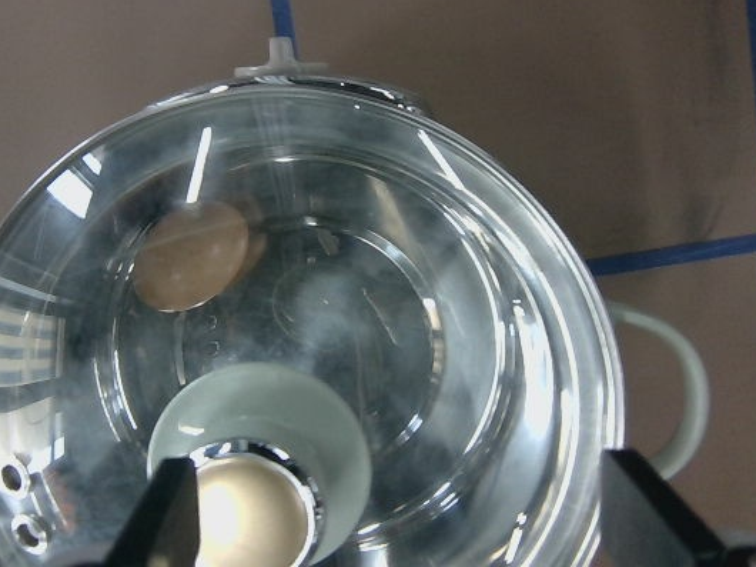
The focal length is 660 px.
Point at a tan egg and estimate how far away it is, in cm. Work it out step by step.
Pixel: (190, 256)
Edge pixels: (154, 307), (227, 205)
Size in pixels = √((227 - 154)² + (307 - 205)²) = 125 px
Actual size ≈ 5.6 cm
Distance = focal length × actual size / size in pixels = 660 × 5.6 / 125 = 29.6 cm
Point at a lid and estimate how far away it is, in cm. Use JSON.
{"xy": [294, 223], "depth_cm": 31.6}
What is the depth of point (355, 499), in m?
0.20
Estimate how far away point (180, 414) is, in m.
0.21
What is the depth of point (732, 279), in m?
0.35
